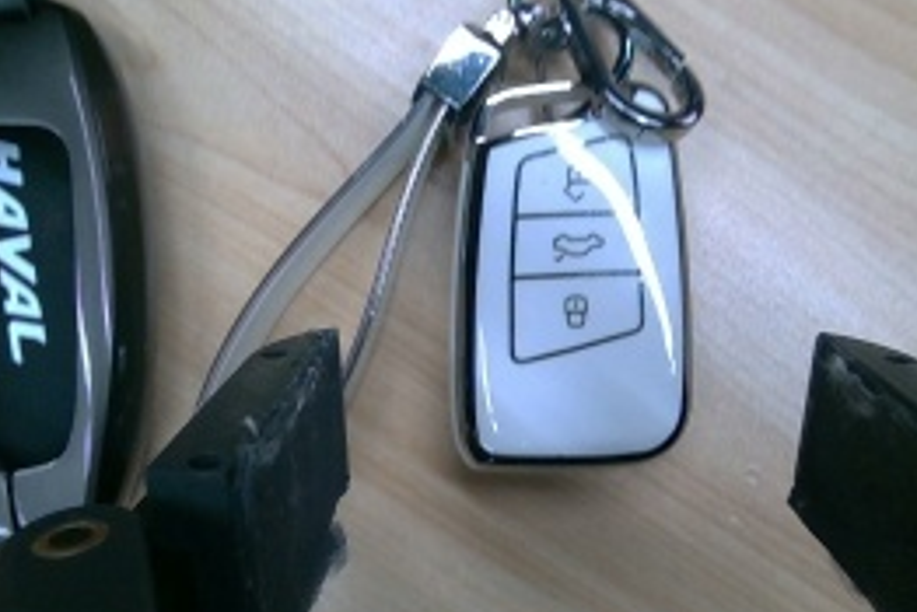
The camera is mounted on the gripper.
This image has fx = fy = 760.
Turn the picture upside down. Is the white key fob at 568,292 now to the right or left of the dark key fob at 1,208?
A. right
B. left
B.
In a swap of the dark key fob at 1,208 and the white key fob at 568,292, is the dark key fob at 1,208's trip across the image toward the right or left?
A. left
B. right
B.
